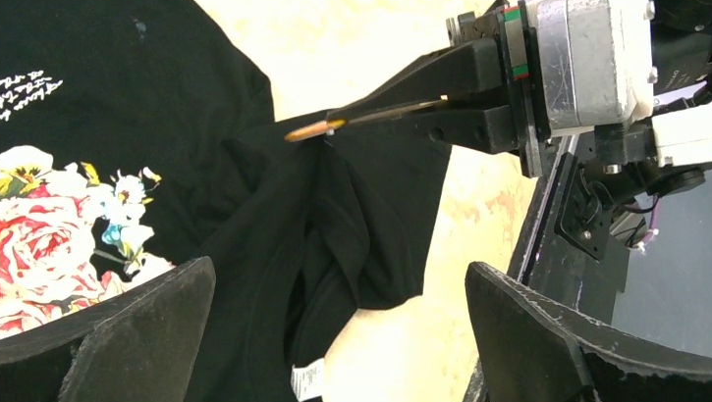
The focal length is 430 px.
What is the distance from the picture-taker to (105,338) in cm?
8.4

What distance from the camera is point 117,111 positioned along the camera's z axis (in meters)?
0.334

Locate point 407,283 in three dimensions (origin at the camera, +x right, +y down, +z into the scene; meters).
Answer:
(0.044, 0.071, 0.361)

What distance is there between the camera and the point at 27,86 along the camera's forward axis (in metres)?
0.309

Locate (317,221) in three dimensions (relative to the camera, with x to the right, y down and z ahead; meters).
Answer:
(-0.028, 0.015, 0.315)

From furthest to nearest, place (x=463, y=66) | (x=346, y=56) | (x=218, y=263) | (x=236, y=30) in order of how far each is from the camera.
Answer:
(x=346, y=56), (x=236, y=30), (x=218, y=263), (x=463, y=66)

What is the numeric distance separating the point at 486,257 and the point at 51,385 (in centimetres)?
41.3

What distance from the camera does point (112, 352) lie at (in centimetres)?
8.7

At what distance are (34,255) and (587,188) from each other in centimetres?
55.6

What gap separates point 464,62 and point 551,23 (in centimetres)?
6.0

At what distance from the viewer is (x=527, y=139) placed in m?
0.190

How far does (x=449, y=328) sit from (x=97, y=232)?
0.298 m

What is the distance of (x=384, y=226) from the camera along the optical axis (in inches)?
13.12

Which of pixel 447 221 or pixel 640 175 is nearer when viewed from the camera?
pixel 447 221

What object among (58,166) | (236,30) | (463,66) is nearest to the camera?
(463,66)

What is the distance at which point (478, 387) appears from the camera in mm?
378

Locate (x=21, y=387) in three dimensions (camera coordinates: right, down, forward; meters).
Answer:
(-0.050, 0.028, 0.063)

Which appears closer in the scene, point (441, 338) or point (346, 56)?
point (441, 338)

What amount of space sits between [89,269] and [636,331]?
545mm

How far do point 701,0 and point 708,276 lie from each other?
56.0cm

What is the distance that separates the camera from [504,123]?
7.48 inches

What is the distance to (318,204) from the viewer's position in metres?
0.311

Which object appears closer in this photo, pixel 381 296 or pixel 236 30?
pixel 381 296
